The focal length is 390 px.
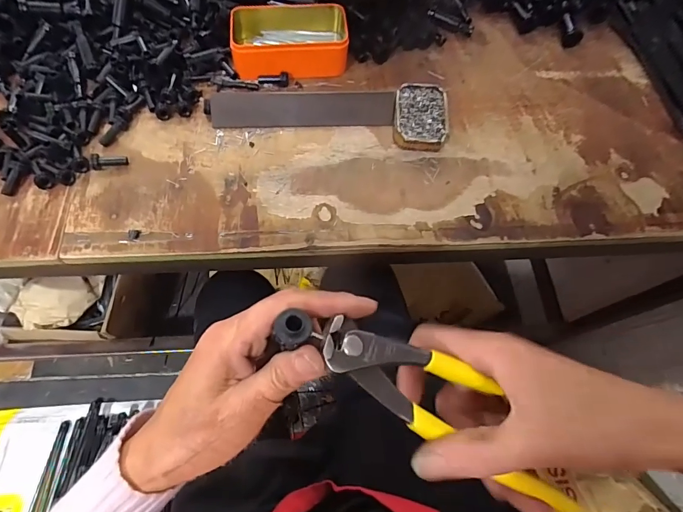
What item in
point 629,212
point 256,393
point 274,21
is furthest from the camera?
point 274,21

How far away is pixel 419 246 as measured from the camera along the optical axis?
0.426 metres

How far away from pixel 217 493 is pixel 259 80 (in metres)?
0.482

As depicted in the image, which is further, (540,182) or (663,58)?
(663,58)

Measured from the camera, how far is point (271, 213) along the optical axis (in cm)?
42.3

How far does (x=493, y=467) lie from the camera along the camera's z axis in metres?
0.192

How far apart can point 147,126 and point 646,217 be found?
575 millimetres

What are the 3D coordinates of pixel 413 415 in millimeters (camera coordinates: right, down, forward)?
(36, 82, 205)

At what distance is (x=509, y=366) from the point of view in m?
0.215

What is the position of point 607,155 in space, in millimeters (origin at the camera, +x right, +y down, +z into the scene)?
(308, -118, 487)

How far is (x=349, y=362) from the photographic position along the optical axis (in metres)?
0.196

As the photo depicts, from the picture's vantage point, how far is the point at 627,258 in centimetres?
76.7

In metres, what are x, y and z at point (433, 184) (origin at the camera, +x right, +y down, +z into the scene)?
(0.103, -0.081, 0.457)

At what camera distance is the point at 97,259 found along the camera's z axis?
38.8cm

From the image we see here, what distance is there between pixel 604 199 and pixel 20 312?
1055 millimetres

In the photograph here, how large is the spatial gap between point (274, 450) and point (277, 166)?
1.051 ft

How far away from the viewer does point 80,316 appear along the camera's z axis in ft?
2.775

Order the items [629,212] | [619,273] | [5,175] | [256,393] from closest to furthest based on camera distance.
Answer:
[256,393] < [5,175] < [629,212] < [619,273]

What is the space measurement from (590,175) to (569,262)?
0.516m

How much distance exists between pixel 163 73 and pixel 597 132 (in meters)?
0.530

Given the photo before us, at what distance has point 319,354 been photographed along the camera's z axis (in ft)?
0.633

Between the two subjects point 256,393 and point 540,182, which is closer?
point 256,393

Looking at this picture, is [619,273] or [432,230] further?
[619,273]
